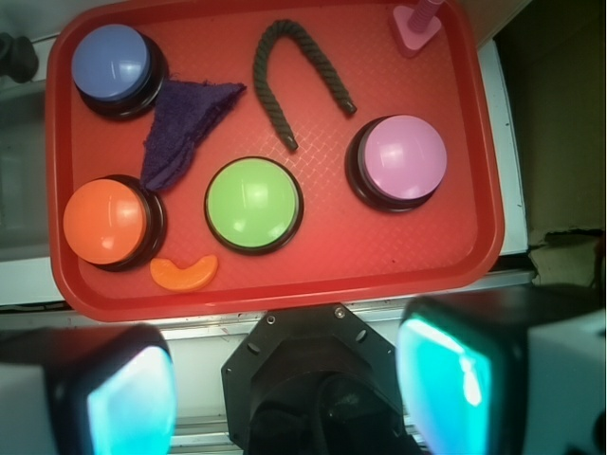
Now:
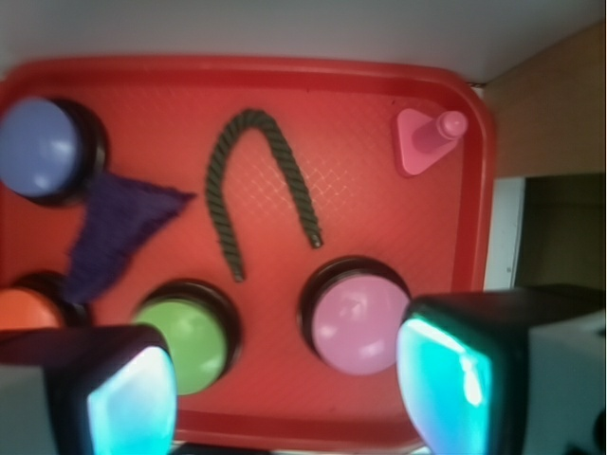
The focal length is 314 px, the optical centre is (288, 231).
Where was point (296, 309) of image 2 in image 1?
[345, 168]
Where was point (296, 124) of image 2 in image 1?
[316, 29]
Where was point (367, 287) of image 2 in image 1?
[402, 122]
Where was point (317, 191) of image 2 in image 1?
[343, 72]
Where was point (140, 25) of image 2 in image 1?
out of view
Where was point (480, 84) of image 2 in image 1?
out of view
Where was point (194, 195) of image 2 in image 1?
[246, 87]
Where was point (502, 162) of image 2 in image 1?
[476, 31]
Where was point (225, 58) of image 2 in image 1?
out of view
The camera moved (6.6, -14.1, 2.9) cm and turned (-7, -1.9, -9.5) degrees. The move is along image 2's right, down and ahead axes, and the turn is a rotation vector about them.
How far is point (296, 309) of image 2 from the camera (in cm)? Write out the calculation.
Match in image 1: (345, 168)
Lens distortion: small
With the camera's turn undone = (345, 168) rotated by (7, 1.9, 9.5) degrees = (371, 138)
Shift in y = 138 - 309 = -171 px
Pixels from centre = 138 - 231 = -93 px
Depth = (focal length · move down - pixels from centre · move ahead) / shift = (314 · (-14.1) - (-93) · 2.9) / (-171) = (-4427.4 - (-269.7)) / (-171) = -4157.7 / (-171) = 24.3 cm
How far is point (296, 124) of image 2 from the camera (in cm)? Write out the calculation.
Match in image 1: (316, 29)
Lens distortion: too large to triangulate
Depth ≈ 23.8 cm
